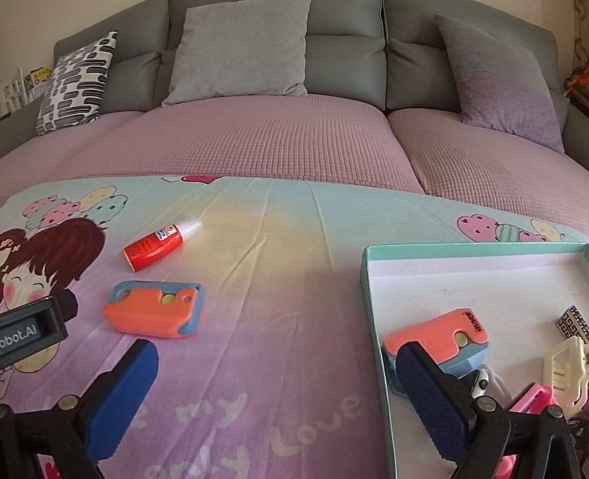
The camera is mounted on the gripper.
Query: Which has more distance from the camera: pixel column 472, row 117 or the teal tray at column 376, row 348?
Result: Pixel column 472, row 117
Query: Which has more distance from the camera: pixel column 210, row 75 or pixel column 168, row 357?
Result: Pixel column 210, row 75
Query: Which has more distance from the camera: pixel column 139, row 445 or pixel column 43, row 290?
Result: Pixel column 43, row 290
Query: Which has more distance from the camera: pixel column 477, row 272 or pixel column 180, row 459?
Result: Pixel column 477, row 272
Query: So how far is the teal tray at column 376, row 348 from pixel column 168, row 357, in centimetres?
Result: 13.0 centimeters
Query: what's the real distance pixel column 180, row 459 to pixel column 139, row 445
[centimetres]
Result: 2.8 centimeters
